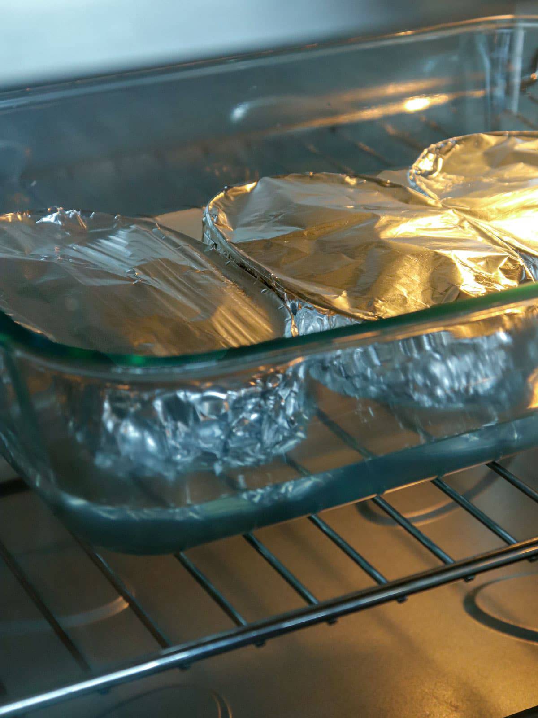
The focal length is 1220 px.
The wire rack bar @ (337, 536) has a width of 0.3 cm.
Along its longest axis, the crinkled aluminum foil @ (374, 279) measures 11.1 cm.
